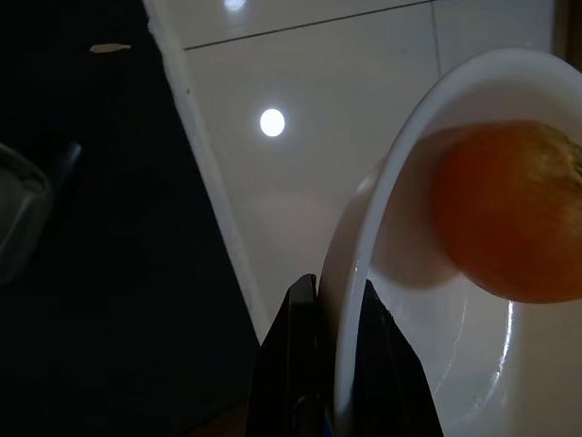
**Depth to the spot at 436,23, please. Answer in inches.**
31.6

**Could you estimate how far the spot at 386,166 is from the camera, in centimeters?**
7.4

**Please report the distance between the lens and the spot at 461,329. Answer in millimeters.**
151

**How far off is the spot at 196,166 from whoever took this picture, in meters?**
0.614

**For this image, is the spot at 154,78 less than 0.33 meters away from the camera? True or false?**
False.

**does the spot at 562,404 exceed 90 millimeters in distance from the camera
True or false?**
True.

